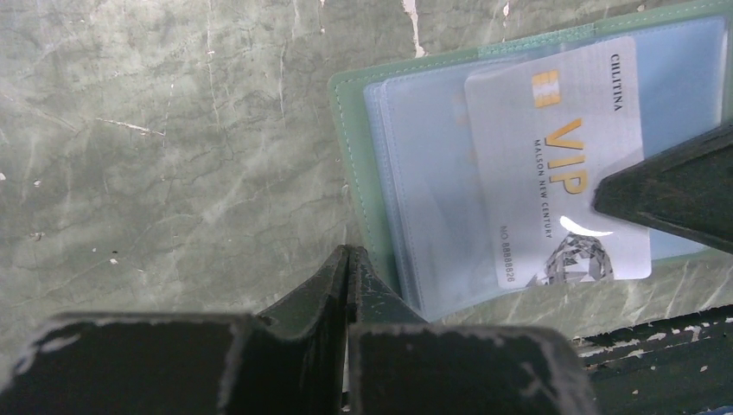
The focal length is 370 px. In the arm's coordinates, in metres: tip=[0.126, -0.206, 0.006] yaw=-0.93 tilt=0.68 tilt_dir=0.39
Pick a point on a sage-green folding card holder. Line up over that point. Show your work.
Sage-green folding card holder: at (645, 25)
Spot straight below the gripper: (349, 250)
Offset right in the picture: about 0.116 m
Offset up in the picture: about 0.089 m
Picture right, in the arm's axes = (cos(yaw), sin(yaw)) = (cos(-0.93), sin(-0.93)) = (0.598, -0.802)
Picture up, in the arm's axes = (-sin(yaw), cos(yaw)) = (0.802, 0.598)
Move = offset right * picture right + offset up * picture up = 0.116 * (0.598, -0.802) + 0.089 * (0.802, 0.598) = (0.141, -0.040) m
Goal = tip + move = (0.126, -0.206) + (0.141, -0.040) = (0.267, -0.246) m
Distance to move = sqrt(0.141^2 + (-0.040)^2) = 0.147 m
Lined up before the move (within 0.02 m)? 0.147 >= 0.02, so no
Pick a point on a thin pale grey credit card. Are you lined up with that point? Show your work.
Thin pale grey credit card: at (553, 107)
Spot straight below the gripper: (349, 250)
Offset right in the picture: about 0.071 m
Offset up in the picture: about 0.057 m
Picture right, in the arm's axes = (cos(yaw), sin(yaw)) = (cos(-0.93), sin(-0.93)) = (0.598, -0.802)
Picture up, in the arm's axes = (-sin(yaw), cos(yaw)) = (0.802, 0.598)
Move = offset right * picture right + offset up * picture up = 0.071 * (0.598, -0.802) + 0.057 * (0.802, 0.598) = (0.088, -0.023) m
Goal = tip + move = (0.126, -0.206) + (0.088, -0.023) = (0.214, -0.229) m
Distance to move = sqrt(0.088^2 + (-0.023)^2) = 0.091 m
Lined up (within 0.02 m)? 0.091 >= 0.02, so no
